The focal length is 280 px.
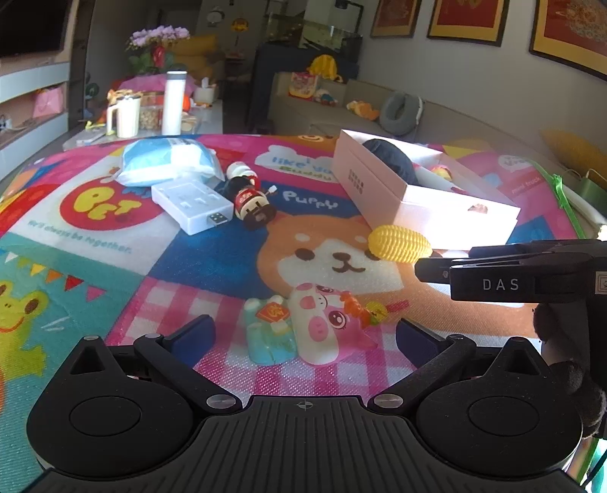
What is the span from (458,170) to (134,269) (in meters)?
0.456

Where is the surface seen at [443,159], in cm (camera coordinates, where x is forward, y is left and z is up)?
(43.0, -23.8, 15.7)

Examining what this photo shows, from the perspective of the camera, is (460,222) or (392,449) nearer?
(392,449)

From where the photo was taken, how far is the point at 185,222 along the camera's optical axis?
21.6 cm

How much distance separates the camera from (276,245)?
0.786 feet

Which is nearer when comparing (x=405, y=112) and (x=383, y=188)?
(x=383, y=188)

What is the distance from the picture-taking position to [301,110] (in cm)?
159.9

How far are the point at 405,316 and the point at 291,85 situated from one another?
7.709ft

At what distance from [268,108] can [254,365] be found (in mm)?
2609

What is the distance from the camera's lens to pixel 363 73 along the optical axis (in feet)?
7.816

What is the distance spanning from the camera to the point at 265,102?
235.6 centimetres

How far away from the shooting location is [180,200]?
232 millimetres

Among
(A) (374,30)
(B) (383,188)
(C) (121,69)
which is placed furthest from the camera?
(C) (121,69)

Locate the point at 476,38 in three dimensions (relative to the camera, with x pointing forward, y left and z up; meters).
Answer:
(1.113, -1.037, 1.279)

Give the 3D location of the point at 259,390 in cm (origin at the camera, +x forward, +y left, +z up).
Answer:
(13.0, 2.3, -7.1)

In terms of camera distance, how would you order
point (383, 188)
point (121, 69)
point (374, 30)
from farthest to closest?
1. point (121, 69)
2. point (374, 30)
3. point (383, 188)

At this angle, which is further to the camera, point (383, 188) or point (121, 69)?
point (121, 69)

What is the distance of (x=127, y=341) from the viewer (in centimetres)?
13.2

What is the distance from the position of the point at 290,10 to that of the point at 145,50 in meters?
3.732

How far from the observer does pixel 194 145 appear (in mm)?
277

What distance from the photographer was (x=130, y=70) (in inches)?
49.51

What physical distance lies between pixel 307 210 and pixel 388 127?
150.0 centimetres

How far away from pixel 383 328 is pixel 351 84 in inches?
101.62
